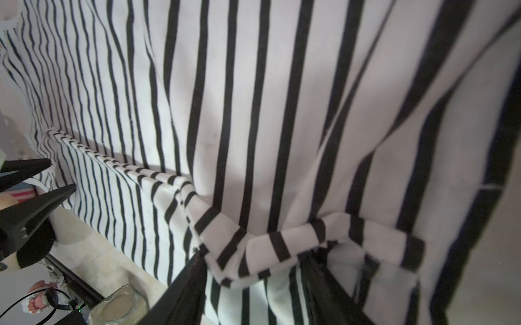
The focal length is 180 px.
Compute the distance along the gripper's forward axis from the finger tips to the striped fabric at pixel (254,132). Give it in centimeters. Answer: 2.6 cm
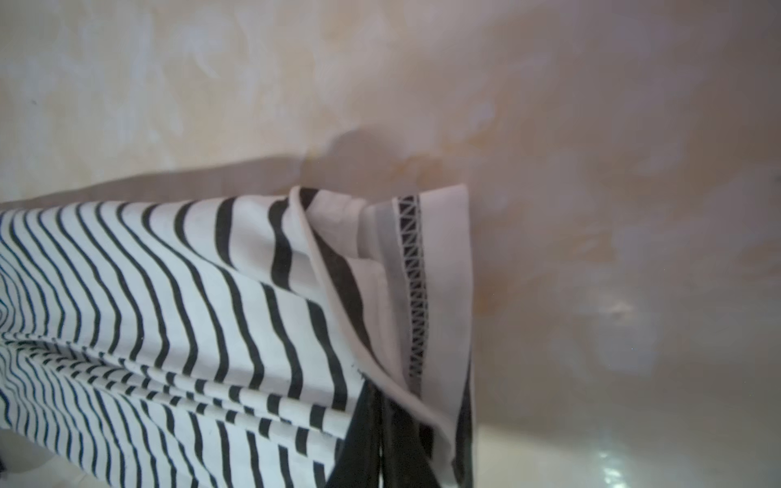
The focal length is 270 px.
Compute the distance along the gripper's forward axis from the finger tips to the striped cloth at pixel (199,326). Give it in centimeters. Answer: 3.1 cm
